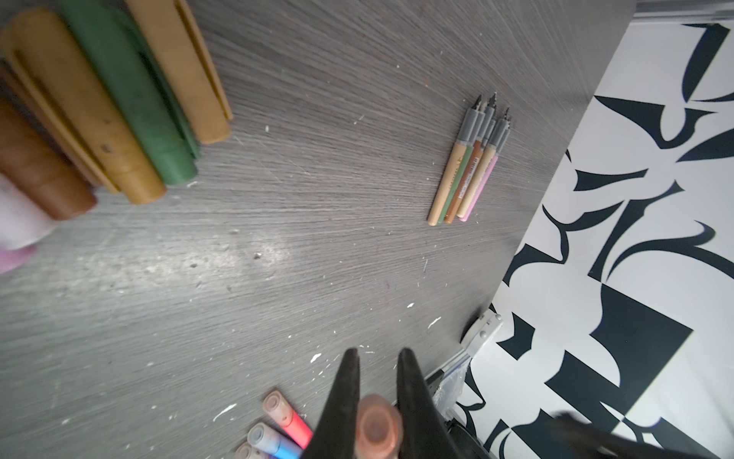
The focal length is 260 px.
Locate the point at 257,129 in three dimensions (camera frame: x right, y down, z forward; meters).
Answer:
(-0.060, -0.043, 0.130)

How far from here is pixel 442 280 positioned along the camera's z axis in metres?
0.371

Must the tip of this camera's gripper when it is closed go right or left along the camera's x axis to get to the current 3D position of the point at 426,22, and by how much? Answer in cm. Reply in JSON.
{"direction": "right", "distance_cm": 3.5}

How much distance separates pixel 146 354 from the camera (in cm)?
13.9

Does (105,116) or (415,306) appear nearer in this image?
(105,116)

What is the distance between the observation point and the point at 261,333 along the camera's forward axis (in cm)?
18.7

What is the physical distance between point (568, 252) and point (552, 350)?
221mm

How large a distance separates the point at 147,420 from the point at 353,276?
15.6cm

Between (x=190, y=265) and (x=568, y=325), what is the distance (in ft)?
2.380

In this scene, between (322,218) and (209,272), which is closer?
(209,272)

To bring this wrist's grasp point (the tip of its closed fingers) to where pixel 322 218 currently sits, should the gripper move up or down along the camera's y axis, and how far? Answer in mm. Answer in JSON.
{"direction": "up", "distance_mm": 52}

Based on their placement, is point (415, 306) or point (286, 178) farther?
point (415, 306)

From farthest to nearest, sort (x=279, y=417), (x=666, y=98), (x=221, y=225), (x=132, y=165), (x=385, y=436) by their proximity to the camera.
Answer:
(x=666, y=98), (x=279, y=417), (x=221, y=225), (x=132, y=165), (x=385, y=436)

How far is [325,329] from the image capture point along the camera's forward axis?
0.773 feet

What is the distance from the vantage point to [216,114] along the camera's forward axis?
10.6cm

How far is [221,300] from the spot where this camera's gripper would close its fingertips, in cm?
11.2

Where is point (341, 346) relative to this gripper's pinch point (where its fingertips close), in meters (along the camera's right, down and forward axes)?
(-0.035, 0.073, 0.172)

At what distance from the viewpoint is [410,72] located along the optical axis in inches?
7.09

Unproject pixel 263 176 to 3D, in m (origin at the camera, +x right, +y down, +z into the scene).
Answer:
(-0.062, -0.022, 0.142)

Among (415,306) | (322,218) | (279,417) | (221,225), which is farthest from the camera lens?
(415,306)

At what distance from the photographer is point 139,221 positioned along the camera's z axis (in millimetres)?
114

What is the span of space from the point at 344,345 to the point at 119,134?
24.2 centimetres

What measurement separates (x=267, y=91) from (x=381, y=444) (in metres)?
0.142

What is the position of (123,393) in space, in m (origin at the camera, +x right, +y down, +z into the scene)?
(-0.138, 0.088, 0.140)

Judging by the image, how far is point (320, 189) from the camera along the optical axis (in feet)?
0.559

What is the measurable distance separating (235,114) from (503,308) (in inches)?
29.21

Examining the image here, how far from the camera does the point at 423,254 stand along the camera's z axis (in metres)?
0.301
